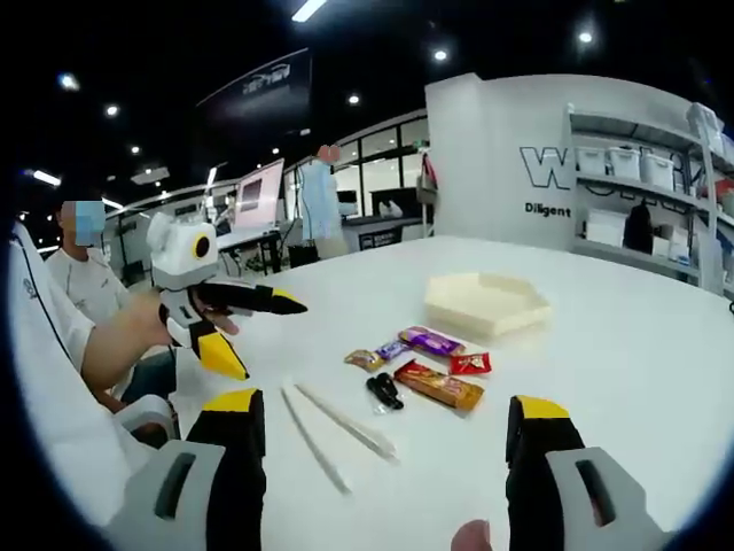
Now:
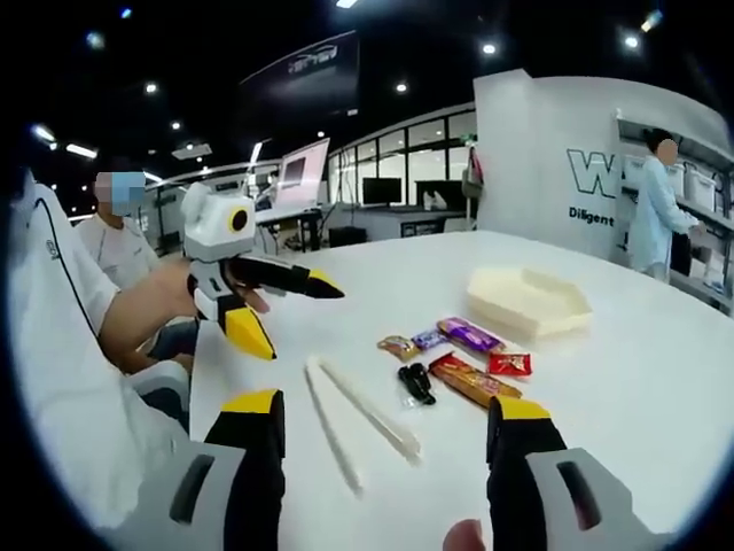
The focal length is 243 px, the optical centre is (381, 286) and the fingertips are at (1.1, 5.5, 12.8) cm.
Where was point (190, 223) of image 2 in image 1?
[156, 253]
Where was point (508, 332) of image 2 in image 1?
[467, 333]
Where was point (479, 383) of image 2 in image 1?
[442, 385]
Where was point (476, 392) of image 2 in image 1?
[440, 393]
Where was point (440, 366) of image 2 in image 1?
[405, 373]
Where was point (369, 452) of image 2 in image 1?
[350, 457]
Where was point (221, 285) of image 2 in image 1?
[191, 312]
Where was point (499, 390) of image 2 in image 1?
[460, 389]
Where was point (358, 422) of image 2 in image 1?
[335, 432]
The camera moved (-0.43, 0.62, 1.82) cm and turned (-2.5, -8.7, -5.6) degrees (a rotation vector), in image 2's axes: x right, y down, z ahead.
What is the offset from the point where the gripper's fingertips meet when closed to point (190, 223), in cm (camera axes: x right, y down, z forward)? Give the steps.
In image 1: (156, 253)
Lens distortion: too large to triangulate
Depth ≈ 19.7 cm
Right of the camera ≈ -20.8 cm
Down from the camera ≈ -6.9 cm
Offset = (right, down, depth) − fingertips = (-20.8, -6.9, 19.7) − (1.1, 5.5, 12.8) = (-21.9, -12.4, 6.9) cm
Would closing now pinch that exact spot? no
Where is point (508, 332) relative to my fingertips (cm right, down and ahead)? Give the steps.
In image 1: (467, 333)
Lens distortion: too large to triangulate
Depth ≈ 26.9 cm
Right of the camera ≈ 15.8 cm
Down from the camera ≈ 5.7 cm
Offset = (right, down, depth) − fingertips = (15.8, 5.7, 26.9) − (1.1, 5.5, 12.8) = (14.7, 0.2, 14.1) cm
Would closing now pinch that exact spot? no
